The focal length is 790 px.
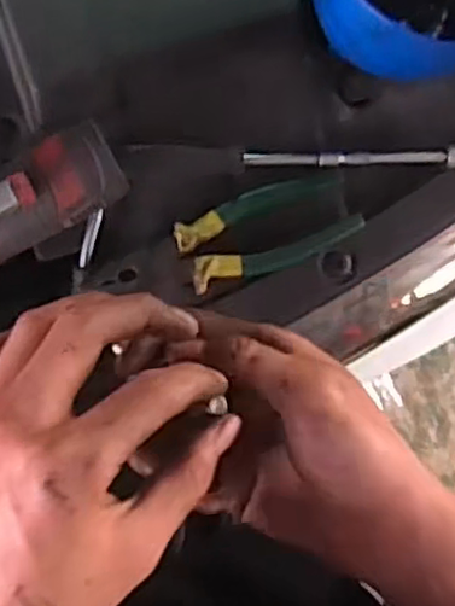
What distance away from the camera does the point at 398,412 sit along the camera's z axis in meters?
1.484

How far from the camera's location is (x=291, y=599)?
0.354m

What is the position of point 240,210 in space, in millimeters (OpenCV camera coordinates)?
(7, -62, 533)

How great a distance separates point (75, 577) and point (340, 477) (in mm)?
103

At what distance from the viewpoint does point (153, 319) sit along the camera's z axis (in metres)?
0.284

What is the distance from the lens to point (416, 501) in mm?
301

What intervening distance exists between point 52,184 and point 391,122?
10.56 inches

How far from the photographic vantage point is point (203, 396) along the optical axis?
276mm

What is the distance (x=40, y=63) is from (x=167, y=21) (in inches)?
3.40

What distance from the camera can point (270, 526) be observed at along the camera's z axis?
331 millimetres

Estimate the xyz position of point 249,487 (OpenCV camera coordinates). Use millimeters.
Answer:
(8, 75, 333)

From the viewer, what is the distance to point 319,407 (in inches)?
11.55

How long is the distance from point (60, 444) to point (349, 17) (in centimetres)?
33.3

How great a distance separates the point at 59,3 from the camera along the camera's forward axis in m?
0.489

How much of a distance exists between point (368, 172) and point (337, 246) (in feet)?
0.181

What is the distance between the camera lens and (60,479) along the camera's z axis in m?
0.233

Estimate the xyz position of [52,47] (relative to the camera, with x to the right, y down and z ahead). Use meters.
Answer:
(-0.113, -0.164, 0.492)
